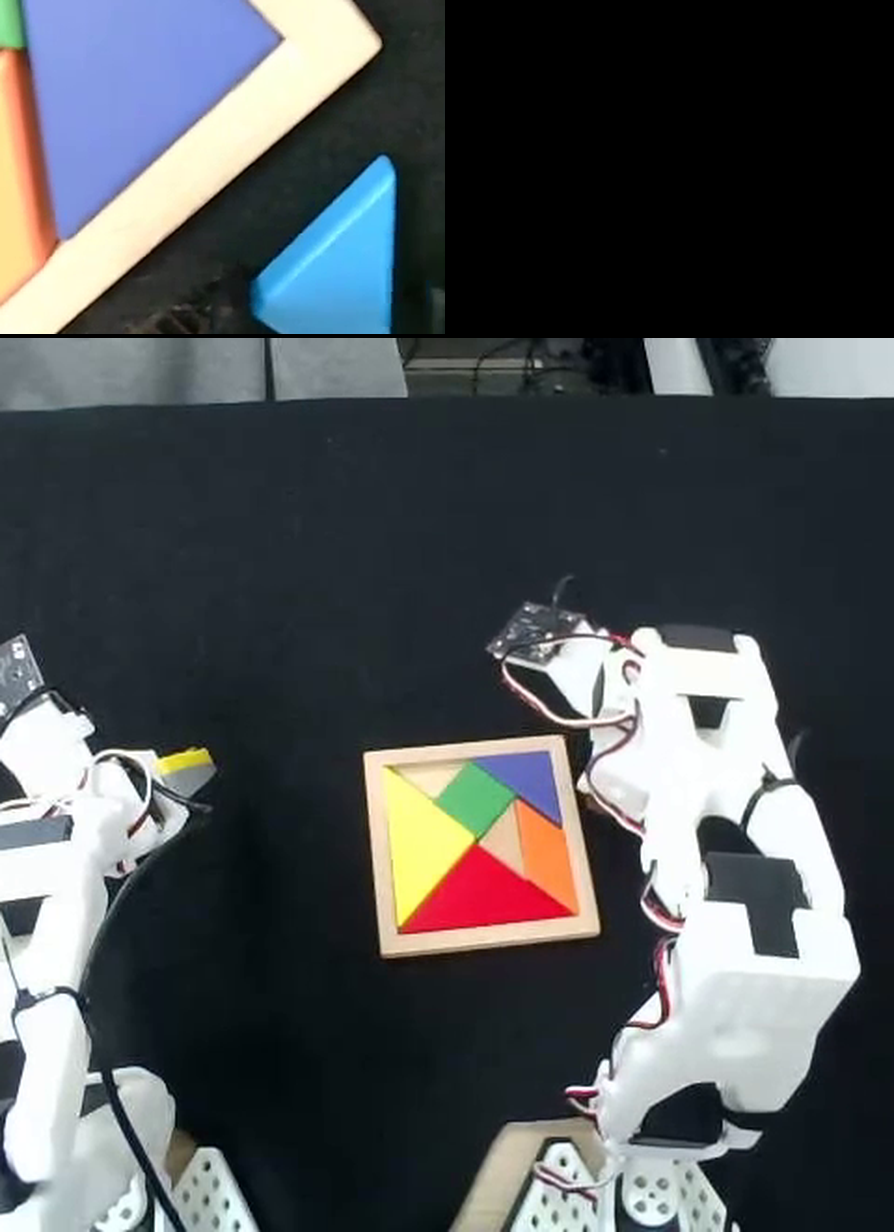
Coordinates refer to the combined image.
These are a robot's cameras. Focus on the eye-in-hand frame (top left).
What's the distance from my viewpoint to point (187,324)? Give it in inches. 4.3 inches
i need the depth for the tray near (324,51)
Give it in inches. 3.7 inches
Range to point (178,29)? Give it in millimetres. 94 millimetres
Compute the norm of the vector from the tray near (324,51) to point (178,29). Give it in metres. 0.021 metres
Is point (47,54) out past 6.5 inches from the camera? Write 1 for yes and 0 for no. 0
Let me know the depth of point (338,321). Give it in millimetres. 108 millimetres
